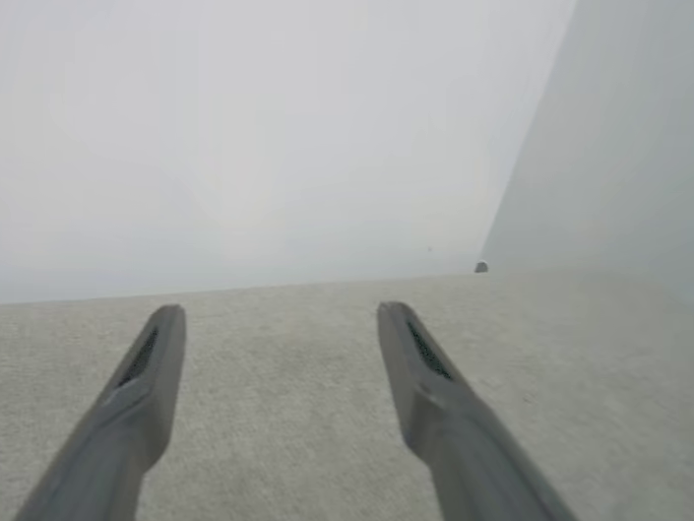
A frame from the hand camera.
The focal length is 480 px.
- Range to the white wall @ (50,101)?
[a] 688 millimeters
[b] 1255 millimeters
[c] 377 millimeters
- c
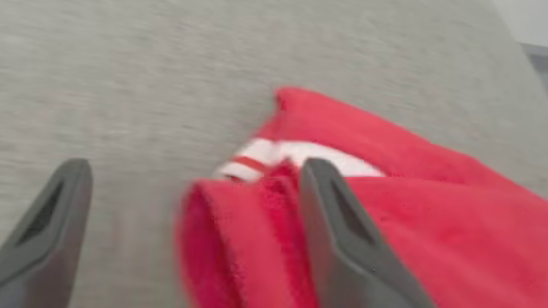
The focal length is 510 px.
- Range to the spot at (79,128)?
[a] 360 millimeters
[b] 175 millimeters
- b
